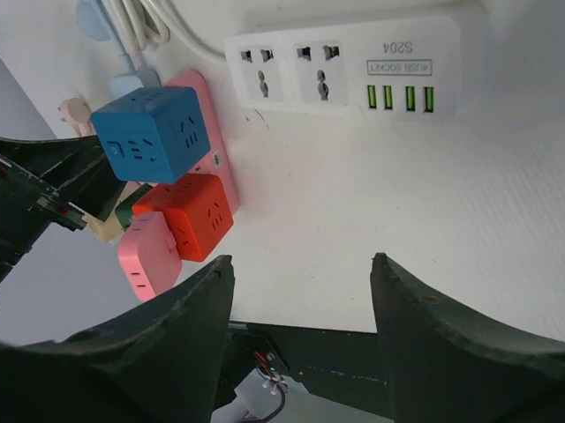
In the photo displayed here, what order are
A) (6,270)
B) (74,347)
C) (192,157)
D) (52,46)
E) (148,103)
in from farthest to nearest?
1. (52,46)
2. (6,270)
3. (192,157)
4. (148,103)
5. (74,347)

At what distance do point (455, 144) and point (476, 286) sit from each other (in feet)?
0.347

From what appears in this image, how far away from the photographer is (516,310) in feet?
0.793

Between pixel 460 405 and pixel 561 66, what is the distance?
6.60 inches

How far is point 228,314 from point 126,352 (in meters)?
0.078

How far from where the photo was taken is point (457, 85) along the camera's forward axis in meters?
0.168

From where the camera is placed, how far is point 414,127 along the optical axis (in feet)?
0.741

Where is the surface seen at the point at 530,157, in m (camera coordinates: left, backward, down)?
(-0.128, -0.189, -0.028)

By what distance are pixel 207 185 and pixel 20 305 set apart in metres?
0.650

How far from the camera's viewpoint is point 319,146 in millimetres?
287

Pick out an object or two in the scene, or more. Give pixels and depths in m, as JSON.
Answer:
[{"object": "white strip", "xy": [346, 61], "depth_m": 0.199}]

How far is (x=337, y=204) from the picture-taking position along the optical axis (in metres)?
0.307

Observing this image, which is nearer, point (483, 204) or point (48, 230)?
point (483, 204)

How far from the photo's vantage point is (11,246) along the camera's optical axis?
1.155ft

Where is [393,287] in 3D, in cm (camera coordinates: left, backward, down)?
(-3.2, -10.8, 2.2)

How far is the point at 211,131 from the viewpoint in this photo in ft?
1.150

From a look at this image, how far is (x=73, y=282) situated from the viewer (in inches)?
32.26

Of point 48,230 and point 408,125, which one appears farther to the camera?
point 48,230
